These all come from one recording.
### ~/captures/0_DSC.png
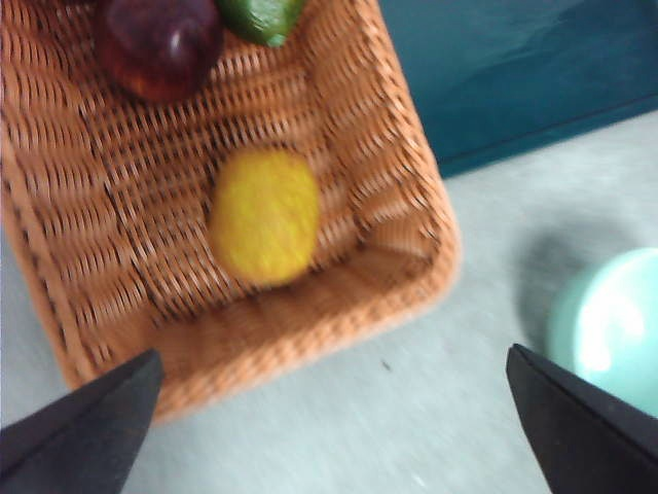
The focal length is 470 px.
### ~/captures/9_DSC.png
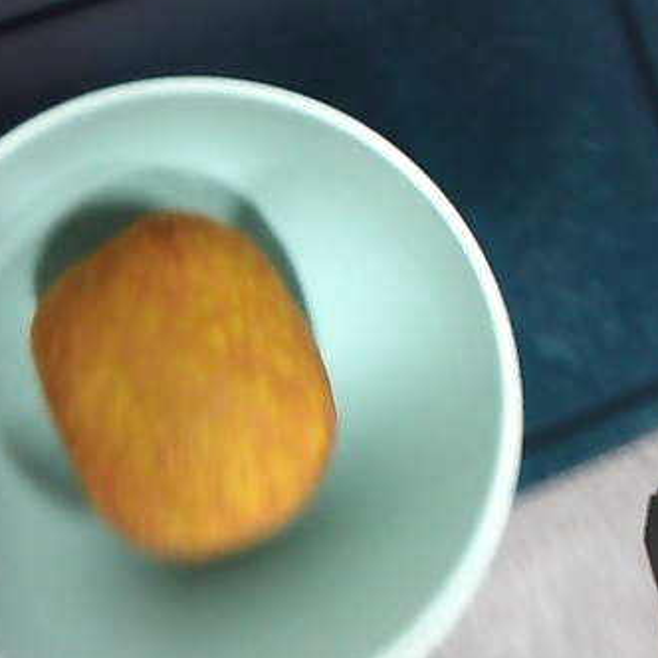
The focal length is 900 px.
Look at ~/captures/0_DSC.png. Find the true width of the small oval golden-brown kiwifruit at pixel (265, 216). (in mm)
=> The small oval golden-brown kiwifruit at pixel (265, 216): about 55 mm.
